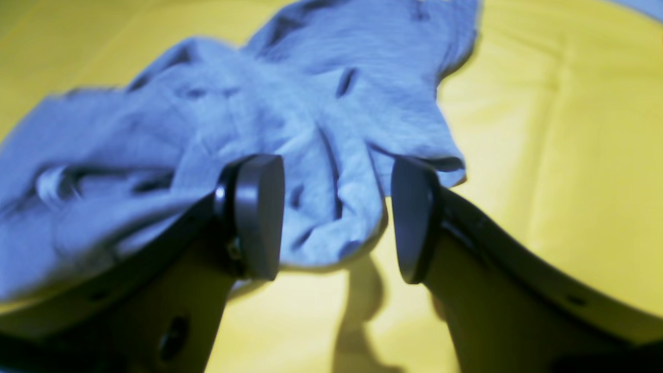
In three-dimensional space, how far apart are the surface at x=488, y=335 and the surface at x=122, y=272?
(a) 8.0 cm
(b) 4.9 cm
(a)

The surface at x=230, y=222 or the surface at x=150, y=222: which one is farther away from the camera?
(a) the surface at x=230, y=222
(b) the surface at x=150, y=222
(b)

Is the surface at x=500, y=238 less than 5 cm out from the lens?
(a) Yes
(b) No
(b)

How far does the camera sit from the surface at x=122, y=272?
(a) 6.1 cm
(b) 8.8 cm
(a)

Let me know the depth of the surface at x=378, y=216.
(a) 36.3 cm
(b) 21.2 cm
(b)

